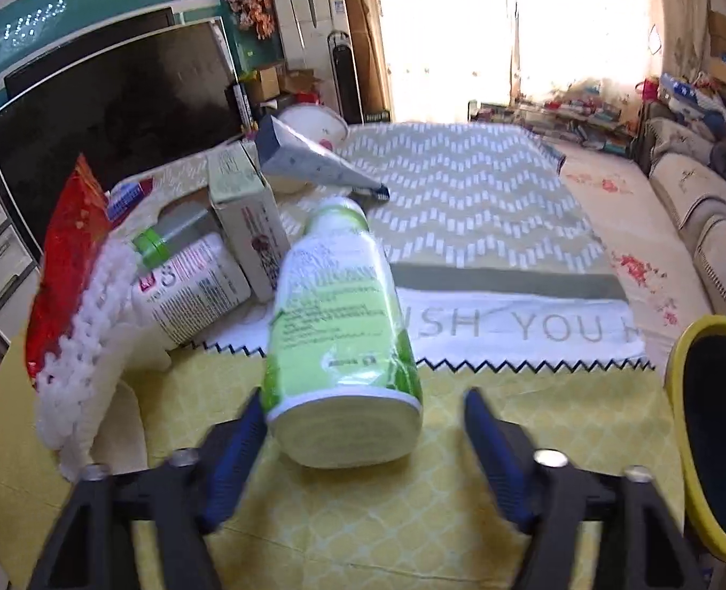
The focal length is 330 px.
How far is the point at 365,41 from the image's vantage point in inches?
82.89

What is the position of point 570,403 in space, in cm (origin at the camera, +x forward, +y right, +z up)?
(12.4, 9.6, -4.9)

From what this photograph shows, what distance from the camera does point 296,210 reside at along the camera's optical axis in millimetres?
275

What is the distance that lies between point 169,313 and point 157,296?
12 millimetres

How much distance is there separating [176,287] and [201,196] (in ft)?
0.547

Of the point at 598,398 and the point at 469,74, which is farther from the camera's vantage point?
the point at 469,74

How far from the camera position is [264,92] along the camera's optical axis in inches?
67.31

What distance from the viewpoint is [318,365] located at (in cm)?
9.3

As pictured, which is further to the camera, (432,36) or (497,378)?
(432,36)

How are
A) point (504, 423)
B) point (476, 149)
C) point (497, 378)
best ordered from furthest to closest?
point (476, 149)
point (497, 378)
point (504, 423)

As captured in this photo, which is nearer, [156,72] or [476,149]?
[476,149]

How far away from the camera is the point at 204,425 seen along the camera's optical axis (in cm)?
14.2

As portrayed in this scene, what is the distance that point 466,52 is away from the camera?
1.968 meters

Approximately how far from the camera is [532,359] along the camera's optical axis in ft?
0.474

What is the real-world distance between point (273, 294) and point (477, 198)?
0.181 metres

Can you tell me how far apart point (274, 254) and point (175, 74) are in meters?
1.922

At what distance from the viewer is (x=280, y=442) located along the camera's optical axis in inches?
3.77

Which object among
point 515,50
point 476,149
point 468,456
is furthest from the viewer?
point 515,50

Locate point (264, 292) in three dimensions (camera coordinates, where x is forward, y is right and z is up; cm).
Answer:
(19.5, -6.0, 0.2)

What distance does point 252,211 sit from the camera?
6.36 inches

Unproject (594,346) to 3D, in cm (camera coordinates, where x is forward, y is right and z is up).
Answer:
(14.2, 12.3, -2.6)

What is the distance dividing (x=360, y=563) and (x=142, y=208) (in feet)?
1.550

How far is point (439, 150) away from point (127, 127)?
1.710 metres
